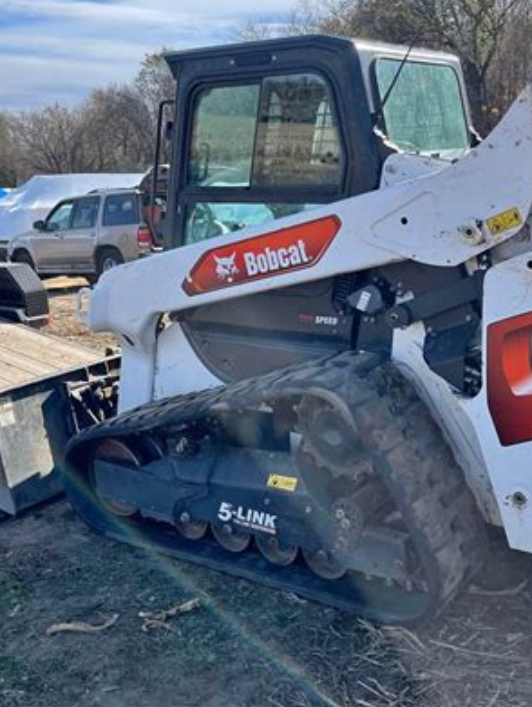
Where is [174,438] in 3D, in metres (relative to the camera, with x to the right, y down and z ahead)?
(-0.42, 0.39, 4.23)

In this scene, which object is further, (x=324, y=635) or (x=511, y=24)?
(x=511, y=24)

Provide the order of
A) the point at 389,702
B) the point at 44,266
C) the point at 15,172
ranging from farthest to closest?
the point at 15,172 > the point at 44,266 > the point at 389,702

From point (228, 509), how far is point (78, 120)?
178 feet

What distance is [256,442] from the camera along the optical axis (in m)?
3.99

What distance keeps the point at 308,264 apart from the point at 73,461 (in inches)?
67.6

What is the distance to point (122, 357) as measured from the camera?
15.9ft

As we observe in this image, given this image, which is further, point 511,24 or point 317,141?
point 511,24

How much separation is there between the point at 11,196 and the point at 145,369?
21.5 meters

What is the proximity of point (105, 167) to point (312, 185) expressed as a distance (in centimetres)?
5184

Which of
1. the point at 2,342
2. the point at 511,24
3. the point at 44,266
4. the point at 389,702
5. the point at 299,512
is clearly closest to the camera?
the point at 389,702

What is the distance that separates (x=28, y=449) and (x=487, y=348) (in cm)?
267

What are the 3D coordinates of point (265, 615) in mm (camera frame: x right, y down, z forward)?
(-1, 1070, 3767)

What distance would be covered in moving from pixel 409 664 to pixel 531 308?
4.55 feet

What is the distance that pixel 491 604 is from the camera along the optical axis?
3.74m

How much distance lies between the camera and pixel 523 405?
3251 mm

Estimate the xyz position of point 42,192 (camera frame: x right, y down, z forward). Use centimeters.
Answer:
(-576, -417, 2323)

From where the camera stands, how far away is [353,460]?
351 centimetres

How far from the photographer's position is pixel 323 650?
351 centimetres

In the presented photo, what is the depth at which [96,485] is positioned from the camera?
457 centimetres

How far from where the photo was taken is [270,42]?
3.99 m

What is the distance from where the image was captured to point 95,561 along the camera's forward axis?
4368mm

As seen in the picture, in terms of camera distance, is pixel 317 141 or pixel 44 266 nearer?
pixel 317 141
